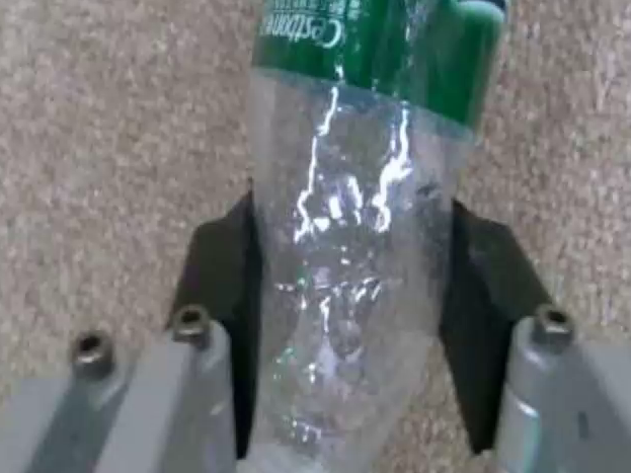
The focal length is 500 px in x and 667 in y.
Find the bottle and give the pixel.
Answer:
(358,193)

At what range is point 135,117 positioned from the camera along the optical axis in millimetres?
136

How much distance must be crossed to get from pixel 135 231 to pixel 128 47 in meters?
0.039

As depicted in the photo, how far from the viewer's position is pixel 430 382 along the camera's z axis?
0.142m

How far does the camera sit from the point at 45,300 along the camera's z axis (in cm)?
13.7

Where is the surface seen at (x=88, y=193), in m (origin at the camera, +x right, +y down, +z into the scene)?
(-0.064, -0.009, 0.136)

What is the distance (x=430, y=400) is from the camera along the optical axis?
0.142 meters

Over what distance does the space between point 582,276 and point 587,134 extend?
0.098 ft

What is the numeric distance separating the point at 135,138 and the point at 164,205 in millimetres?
16

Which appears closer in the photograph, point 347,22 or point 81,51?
point 347,22

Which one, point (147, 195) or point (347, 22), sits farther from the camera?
point (147, 195)

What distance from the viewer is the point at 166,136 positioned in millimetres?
136

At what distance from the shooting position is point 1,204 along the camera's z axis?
0.136m

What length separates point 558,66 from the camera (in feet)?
0.454

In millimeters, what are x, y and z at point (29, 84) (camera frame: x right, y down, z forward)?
(-81, -32, 135)

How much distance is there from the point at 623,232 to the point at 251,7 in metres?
0.114

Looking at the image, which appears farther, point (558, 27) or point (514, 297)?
point (558, 27)

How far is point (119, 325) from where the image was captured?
13.8 centimetres
